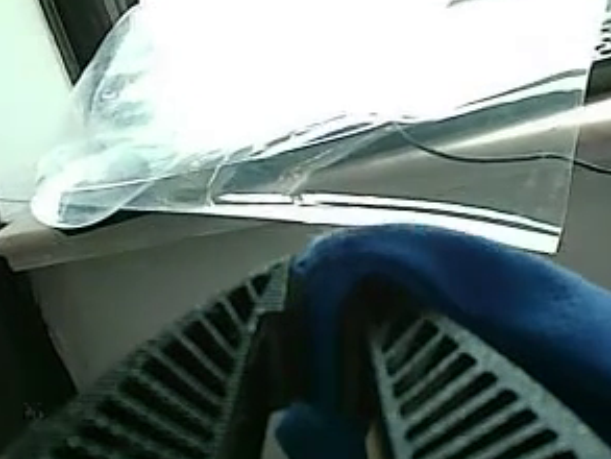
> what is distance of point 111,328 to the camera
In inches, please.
29.0
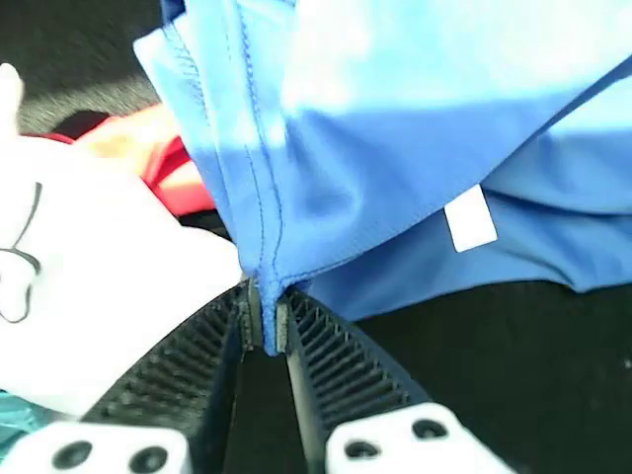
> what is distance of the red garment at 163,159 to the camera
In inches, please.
7.9
